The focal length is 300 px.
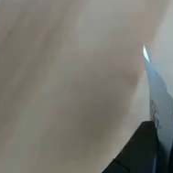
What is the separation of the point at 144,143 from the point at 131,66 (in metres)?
0.073

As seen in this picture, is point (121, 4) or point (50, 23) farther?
point (121, 4)

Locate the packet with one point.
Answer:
(162, 111)

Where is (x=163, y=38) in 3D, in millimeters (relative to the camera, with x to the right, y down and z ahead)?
(44, -28, 168)

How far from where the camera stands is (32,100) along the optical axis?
122mm

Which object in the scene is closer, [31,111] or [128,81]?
[31,111]

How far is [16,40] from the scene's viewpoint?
0.123 meters

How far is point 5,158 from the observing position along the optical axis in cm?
11.2

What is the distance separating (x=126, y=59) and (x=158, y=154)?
72 mm

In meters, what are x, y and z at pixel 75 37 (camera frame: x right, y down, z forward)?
(-0.004, -0.022, 0.138)

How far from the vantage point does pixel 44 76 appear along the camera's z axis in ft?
0.414

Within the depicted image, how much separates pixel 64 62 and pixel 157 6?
7.4 cm

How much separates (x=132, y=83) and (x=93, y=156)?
0.042m

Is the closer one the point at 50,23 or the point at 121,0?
the point at 50,23

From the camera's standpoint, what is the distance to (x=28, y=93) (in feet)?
0.399

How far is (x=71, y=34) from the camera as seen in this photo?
0.137 meters

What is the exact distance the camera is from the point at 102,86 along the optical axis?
5.50 inches

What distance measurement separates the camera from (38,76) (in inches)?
4.93
